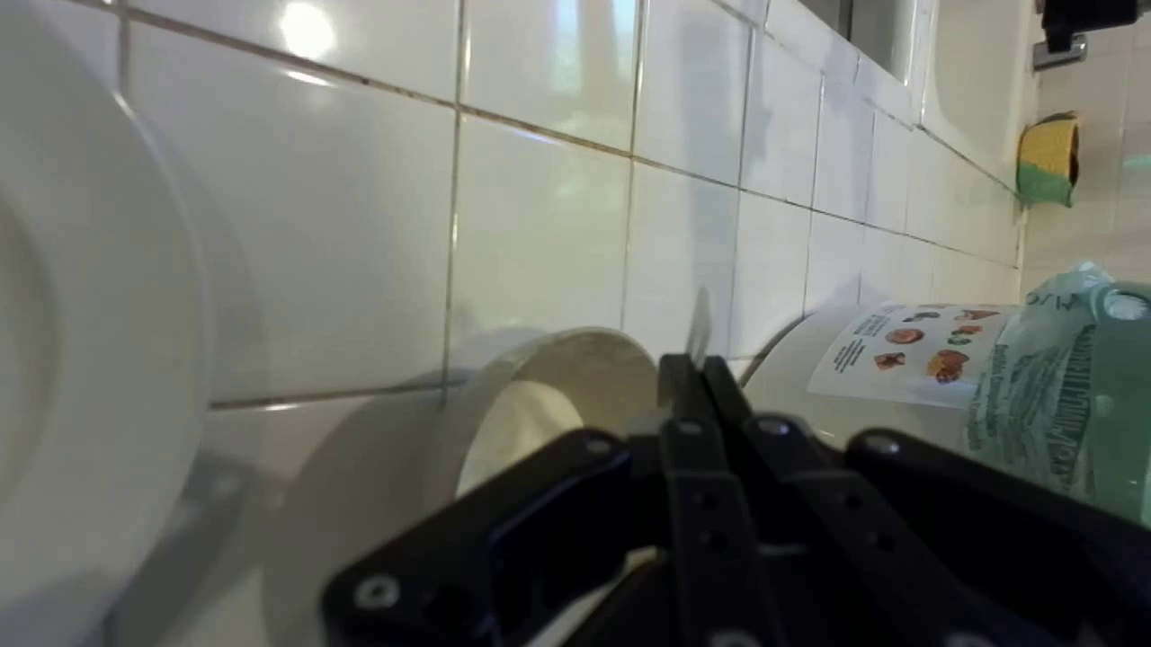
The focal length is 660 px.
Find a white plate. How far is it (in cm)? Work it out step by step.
Pixel: (102, 288)
Opposite edges: (103, 88), (103, 613)
Apparent size = 613 - 88 = 525 px
Real size ≈ 13.3 cm
Depth = focal length · real size / apparent size = 660 · 13.3 / 525 = 16.7 cm
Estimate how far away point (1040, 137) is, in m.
1.041
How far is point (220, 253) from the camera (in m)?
0.203
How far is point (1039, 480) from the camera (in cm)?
30.1
